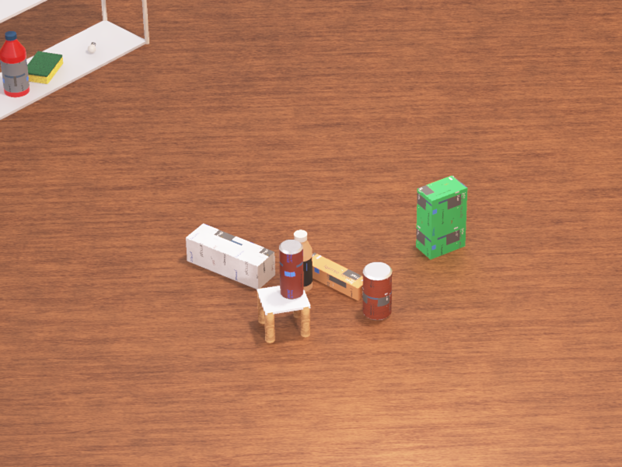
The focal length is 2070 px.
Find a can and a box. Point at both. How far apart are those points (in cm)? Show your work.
Can: pixel (291, 269), depth ≈ 458.1 cm
Box: pixel (441, 217), depth ≈ 484.2 cm
Difference across the image ≈ 36.8 cm
Depth difference = 484.2 − 458.1 = 26.1 cm
Total distance = √(difference across the image² + depth difference²) = √(36.8² + 26.1²) = 45.1 cm
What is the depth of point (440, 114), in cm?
541.1
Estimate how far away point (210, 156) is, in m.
5.266
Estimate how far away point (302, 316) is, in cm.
463.2
